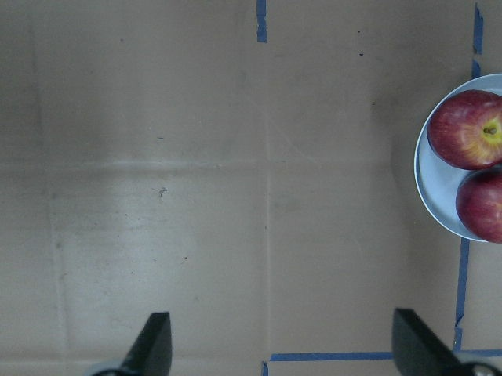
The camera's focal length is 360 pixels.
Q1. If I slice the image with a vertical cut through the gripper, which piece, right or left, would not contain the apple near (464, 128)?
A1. left

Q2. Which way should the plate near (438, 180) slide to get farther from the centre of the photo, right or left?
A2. right

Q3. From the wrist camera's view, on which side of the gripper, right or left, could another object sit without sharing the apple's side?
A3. left

